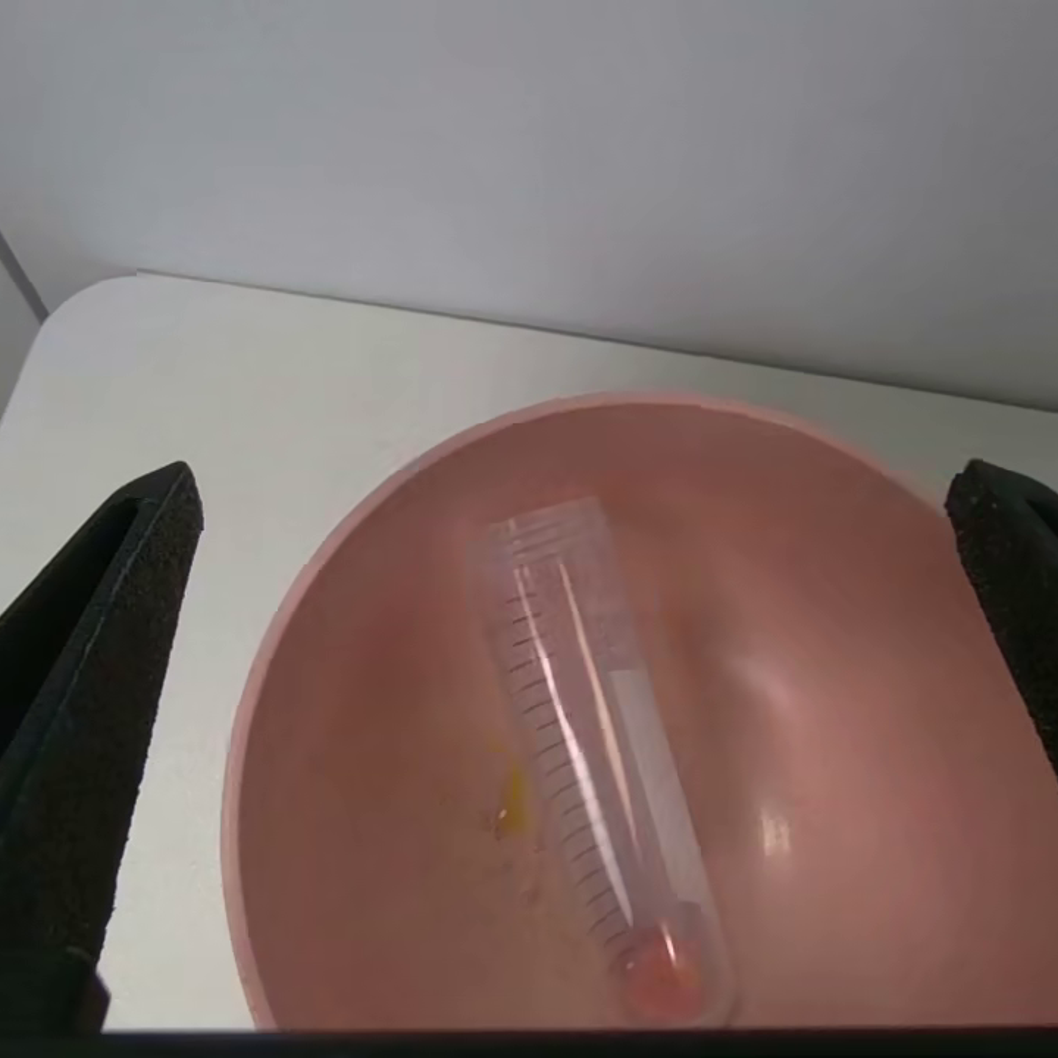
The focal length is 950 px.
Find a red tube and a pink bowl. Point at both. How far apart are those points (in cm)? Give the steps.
Red tube: pixel (592, 763), depth: about 21.8 cm
Pink bowl: pixel (338, 587), depth: about 17.2 cm
Offset across the image: about 6.7 cm
Depth offset = 21.8 - 17.2 = 4.6 cm
Straight-line distance = sqrt(offset across the image^2 + depth offset^2) = sqrt(6.7^2 + 4.6^2) = 8.1 cm
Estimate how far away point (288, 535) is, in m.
0.249
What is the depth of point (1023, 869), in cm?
16.9
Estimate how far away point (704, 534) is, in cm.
21.1
